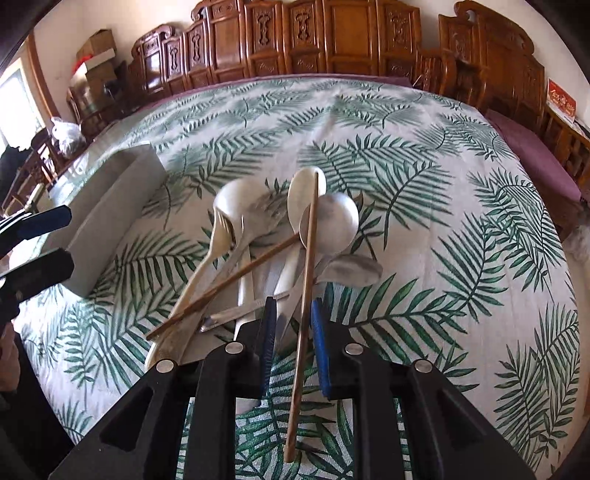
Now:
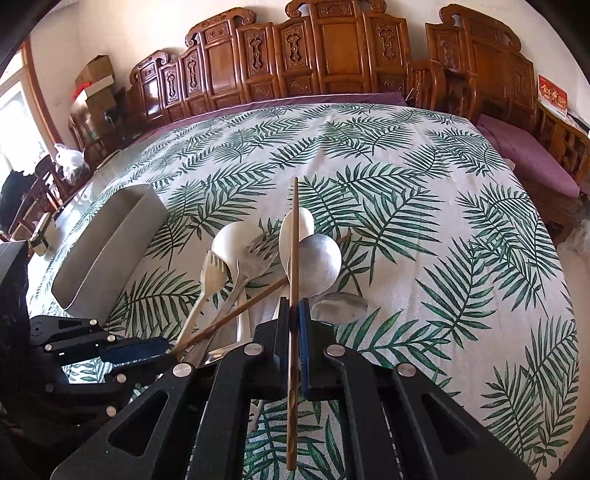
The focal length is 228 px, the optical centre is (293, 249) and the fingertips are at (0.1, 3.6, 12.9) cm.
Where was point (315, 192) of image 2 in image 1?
[324, 156]
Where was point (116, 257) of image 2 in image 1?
[107, 218]
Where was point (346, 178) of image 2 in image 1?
[356, 146]
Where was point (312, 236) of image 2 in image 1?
[325, 195]
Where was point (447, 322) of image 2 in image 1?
[462, 294]
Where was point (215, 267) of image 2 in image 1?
[218, 224]
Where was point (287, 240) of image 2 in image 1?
[297, 199]
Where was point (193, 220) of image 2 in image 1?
[193, 181]
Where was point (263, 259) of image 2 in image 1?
[270, 216]
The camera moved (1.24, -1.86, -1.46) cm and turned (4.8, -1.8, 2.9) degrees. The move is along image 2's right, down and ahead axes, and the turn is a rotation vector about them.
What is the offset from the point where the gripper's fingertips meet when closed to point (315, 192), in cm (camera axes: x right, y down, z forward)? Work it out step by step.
Same point in image 1: (324, 156)
Lens distortion: too large to triangulate
Depth by eye ≈ 25.9 cm
Right of the camera = (x − centre x) × depth / focal length = (315 − 293) × 25.9 / 228 = 2.5 cm
Down from the camera = (y − centre y) × depth / focal length = (192 − 249) × 25.9 / 228 = -6.5 cm
From the fingertips = (right, down, depth) − fingertips = (2.5, -6.5, 25.9) − (0.1, 3.6, 12.9) = (2.4, -10.1, 13.0) cm
Between the fingers? no
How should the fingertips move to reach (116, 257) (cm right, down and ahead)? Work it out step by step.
Same point in image 1: (107, 218)
Lens distortion: too large to triangulate
Depth by eye ≈ 20.6 cm
Right of the camera ≈ -20.7 cm
Down from the camera ≈ 1.0 cm
From the fingertips = (right, down, depth) − fingertips = (-20.7, 1.0, 20.6) − (0.1, 3.6, 12.9) = (-20.8, -2.6, 7.7) cm
Between the fingers? no
